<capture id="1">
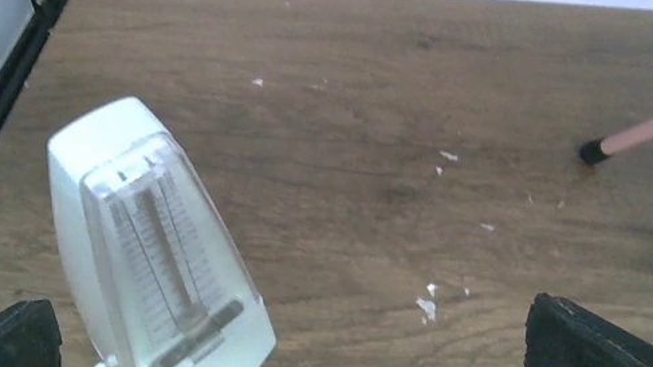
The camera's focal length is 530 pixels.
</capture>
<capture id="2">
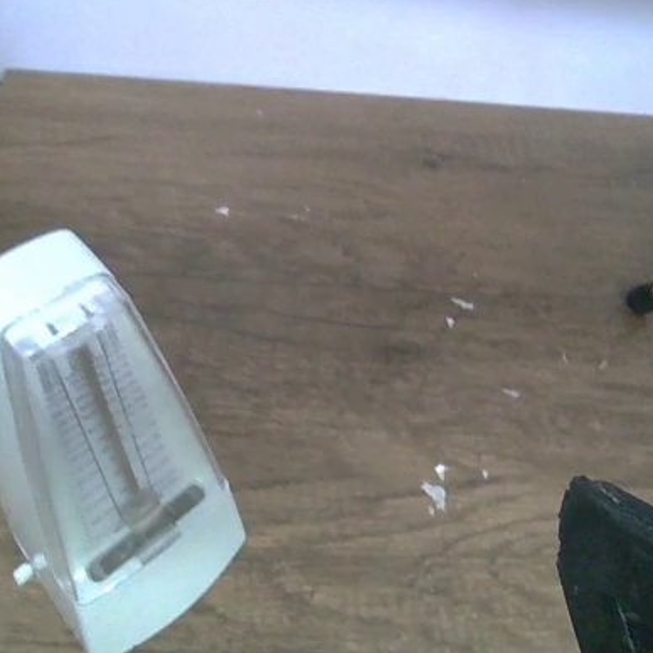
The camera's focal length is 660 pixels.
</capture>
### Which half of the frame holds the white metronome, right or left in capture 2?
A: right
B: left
B

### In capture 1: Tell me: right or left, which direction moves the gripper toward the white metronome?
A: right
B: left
B

